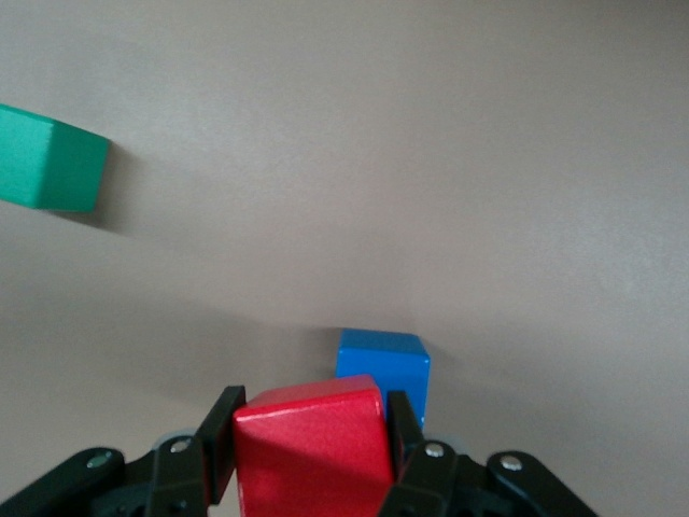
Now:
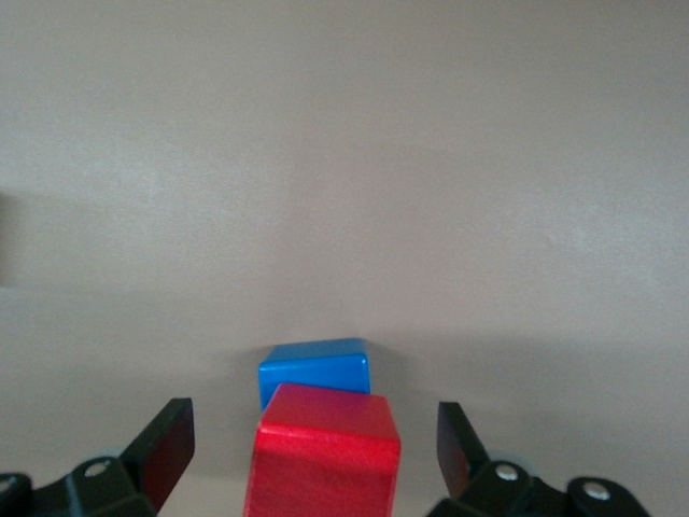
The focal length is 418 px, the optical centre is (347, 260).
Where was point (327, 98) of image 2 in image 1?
[430, 118]
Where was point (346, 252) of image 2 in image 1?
[419, 260]
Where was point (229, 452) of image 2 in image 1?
hidden
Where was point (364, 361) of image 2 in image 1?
[427, 361]
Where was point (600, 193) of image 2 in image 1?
[660, 249]
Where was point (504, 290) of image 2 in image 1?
[552, 319]
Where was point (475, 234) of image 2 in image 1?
[537, 265]
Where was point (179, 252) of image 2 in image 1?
[274, 233]
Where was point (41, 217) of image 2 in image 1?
[161, 180]
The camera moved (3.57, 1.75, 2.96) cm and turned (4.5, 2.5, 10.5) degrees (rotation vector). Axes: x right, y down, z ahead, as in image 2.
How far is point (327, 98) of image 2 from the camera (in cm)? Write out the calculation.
In image 1: (430, 118)
Lens distortion: small
With the camera's turn undone = (430, 118) rotated by (-4.5, -2.5, -10.5) degrees = (386, 144)
Shift in x = 386 - 327 = 59 px
Pixels from centre = 386 - 347 = 39 px
Depth = (focal length * move right - pixels from centre * move ahead) / shift = (418 * 3.57 - 39 * 2.96) / 59 = (1492.26 - 115.44) / 59 = 1376.82 / 59 = 23.3 cm
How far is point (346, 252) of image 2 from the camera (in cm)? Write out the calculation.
In image 1: (419, 260)
Lens distortion: small
With the camera's turn undone = (419, 260) rotated by (-4.5, -2.5, -10.5) degrees = (402, 281)
Shift in x = 402 - 346 = 56 px
Pixels from centre = 402 - 347 = 55 px
Depth = (focal length * move right - pixels from centre * move ahead) / shift = (418 * 3.57 - 55 * 2.96) / 56 = (1492.26 - 162.8) / 56 = 1329.46 / 56 = 23.7 cm
